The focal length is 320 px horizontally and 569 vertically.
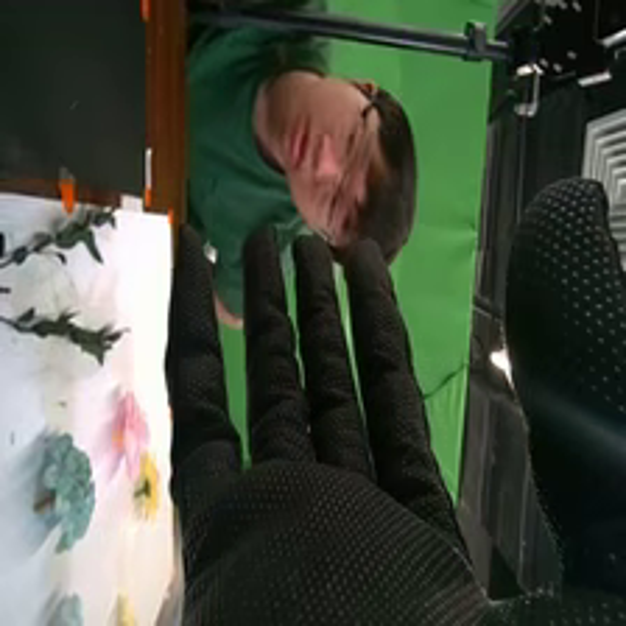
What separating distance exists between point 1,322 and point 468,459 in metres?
2.86

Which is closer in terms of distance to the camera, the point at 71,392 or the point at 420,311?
the point at 71,392

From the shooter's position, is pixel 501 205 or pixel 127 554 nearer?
pixel 127 554

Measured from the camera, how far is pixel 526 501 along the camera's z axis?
207.4 centimetres

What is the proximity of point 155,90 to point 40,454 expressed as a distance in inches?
9.45

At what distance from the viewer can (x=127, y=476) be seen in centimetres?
31.5

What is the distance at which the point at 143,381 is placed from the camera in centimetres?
34.8

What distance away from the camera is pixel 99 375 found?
0.27m

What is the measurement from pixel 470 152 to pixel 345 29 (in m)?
1.04

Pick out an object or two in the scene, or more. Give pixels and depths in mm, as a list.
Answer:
- blue-green flower (68,490): 203 mm
- yellow flower (146,487): 361 mm
- pink flower (129,431): 314 mm

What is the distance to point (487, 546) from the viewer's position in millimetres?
2453

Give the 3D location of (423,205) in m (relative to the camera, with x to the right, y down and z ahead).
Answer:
(0.448, -0.248, 1.317)

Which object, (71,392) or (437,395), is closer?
(71,392)

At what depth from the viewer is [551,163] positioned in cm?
199.5

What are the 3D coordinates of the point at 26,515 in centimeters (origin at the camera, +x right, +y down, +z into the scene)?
(-18.2, 7.3, 19.8)

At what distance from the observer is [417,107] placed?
1.30 metres

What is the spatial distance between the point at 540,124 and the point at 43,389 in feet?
8.55

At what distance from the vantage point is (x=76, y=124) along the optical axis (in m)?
0.23
